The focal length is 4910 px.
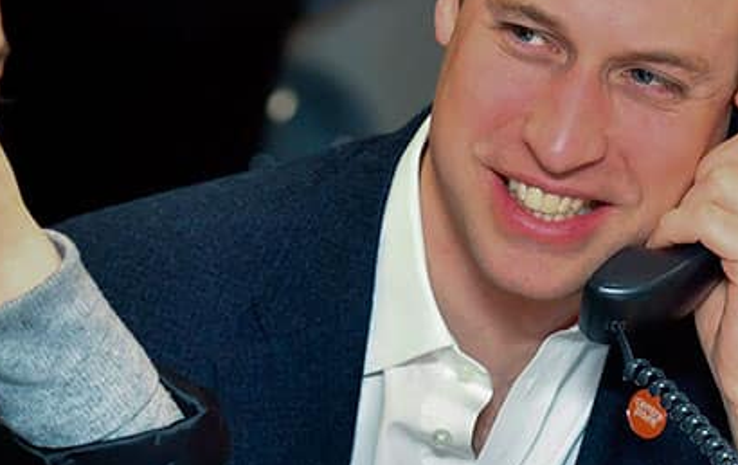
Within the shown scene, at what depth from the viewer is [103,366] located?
8.88 ft

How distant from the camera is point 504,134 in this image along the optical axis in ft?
10.7

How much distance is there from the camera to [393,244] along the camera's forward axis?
3423mm

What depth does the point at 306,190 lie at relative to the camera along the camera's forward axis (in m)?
3.45

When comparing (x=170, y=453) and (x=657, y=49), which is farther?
(x=657, y=49)

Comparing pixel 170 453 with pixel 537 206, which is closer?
pixel 170 453

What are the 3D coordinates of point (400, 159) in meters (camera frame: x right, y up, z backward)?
(0.02, 0.05, -3.48)

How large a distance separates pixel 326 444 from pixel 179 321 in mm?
129

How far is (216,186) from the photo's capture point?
11.4 ft

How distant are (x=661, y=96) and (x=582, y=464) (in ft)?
0.83

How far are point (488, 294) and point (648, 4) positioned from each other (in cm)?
28

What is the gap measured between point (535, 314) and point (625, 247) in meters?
0.13

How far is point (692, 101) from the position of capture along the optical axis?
10.8 ft

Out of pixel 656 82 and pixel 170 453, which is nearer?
pixel 170 453

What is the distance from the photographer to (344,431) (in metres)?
3.30

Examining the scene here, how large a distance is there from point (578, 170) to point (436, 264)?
193 mm

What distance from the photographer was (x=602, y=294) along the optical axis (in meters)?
3.15

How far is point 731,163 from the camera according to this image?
10.7 ft

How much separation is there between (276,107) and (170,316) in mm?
5979

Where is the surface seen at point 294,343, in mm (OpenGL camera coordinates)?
(-50, -75, -3306)

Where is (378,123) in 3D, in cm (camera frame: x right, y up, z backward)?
(2, 21, -951)
